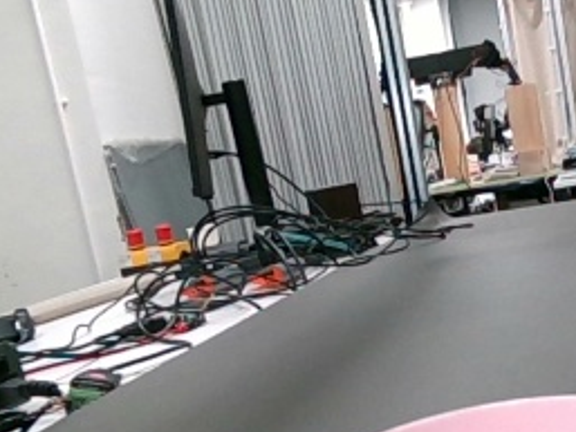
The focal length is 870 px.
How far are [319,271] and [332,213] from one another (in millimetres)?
428

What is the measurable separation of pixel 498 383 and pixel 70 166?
8.163 ft

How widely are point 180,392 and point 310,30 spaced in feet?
8.337

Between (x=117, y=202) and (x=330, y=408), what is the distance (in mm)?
2368

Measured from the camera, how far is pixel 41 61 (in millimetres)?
2866

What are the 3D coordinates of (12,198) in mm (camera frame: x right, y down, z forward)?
(-843, -43, 2950)

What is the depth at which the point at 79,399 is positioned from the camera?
722 millimetres

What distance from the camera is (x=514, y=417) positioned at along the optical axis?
0.592 ft

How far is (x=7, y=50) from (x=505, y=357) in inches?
101.93

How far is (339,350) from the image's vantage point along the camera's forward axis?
0.722 meters

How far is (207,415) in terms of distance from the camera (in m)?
0.595

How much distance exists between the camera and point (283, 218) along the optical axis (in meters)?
1.572

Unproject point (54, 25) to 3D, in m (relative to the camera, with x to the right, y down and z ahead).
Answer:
(-0.670, -0.552, 2.839)

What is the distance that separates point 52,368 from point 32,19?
6.858 feet

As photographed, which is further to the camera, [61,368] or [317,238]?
[317,238]

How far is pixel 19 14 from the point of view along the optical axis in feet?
9.431

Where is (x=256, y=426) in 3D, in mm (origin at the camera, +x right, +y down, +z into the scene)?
(-19, 129, 533)

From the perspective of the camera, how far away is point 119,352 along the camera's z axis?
98.8cm

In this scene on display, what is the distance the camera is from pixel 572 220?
1.386 m
